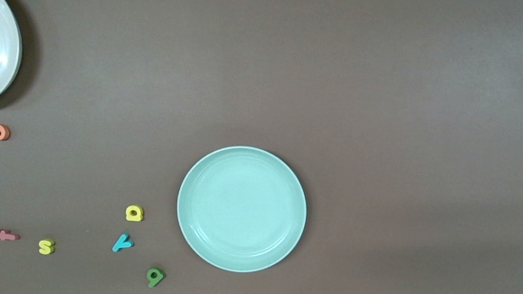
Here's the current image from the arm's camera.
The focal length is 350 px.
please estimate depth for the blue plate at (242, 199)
Maybe 55.4 centimetres.
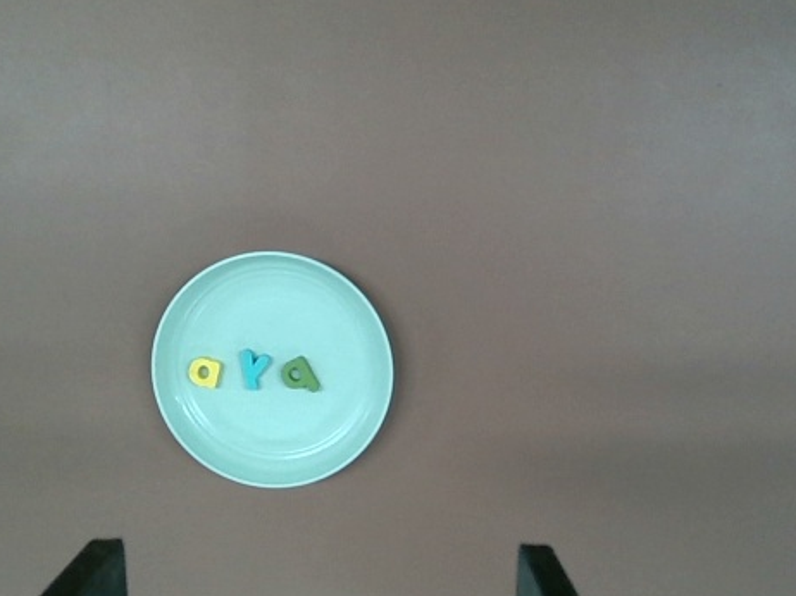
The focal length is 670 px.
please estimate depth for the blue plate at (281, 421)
Maybe 57.1 centimetres.
